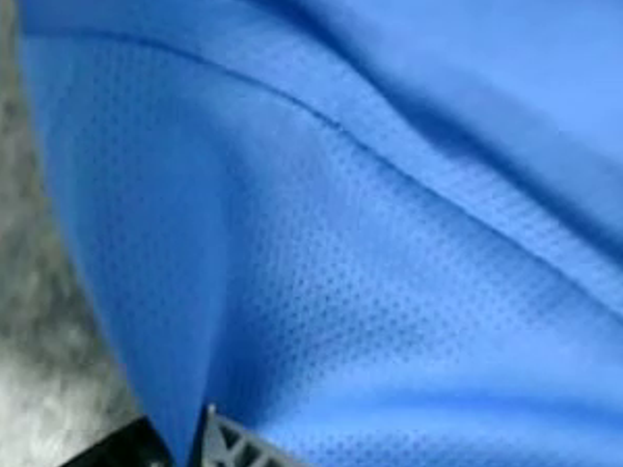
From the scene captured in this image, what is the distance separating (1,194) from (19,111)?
0.44 inches

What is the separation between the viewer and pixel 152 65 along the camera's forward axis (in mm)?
120

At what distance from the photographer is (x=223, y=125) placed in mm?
122

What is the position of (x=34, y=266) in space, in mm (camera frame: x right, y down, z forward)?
(-37, 4, 122)

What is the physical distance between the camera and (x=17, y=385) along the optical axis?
0.124 meters

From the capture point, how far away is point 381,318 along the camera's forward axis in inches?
4.93

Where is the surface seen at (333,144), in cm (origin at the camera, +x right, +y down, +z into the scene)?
(0.3, -1.2, 12.5)

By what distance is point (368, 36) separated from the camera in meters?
0.124

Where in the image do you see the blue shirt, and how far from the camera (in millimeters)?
(432, 214), 127 millimeters

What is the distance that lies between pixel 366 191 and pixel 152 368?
37 millimetres

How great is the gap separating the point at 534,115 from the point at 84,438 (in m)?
0.075

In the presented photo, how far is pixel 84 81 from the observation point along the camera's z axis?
0.118 m

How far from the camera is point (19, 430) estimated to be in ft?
0.410

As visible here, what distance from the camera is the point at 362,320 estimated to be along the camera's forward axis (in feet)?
0.410

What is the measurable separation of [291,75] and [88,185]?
3.0 centimetres
